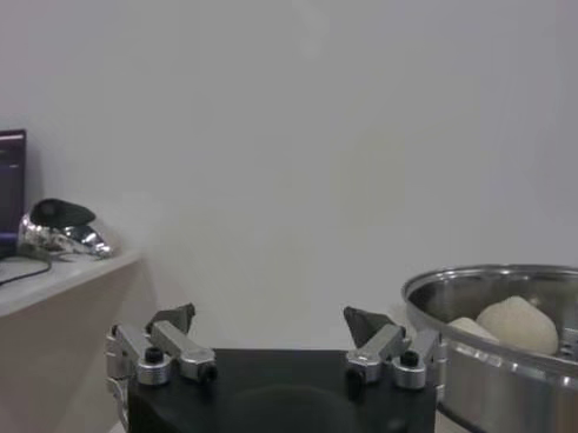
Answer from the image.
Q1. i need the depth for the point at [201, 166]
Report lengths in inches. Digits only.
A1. 28.7

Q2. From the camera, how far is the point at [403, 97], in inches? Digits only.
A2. 26.5

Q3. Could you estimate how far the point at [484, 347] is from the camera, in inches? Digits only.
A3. 10.9

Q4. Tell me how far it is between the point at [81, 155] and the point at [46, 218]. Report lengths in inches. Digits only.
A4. 5.9

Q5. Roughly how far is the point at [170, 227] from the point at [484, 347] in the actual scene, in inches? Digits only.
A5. 23.7

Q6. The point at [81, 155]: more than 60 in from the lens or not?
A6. no

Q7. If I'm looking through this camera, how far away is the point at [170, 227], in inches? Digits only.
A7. 29.4

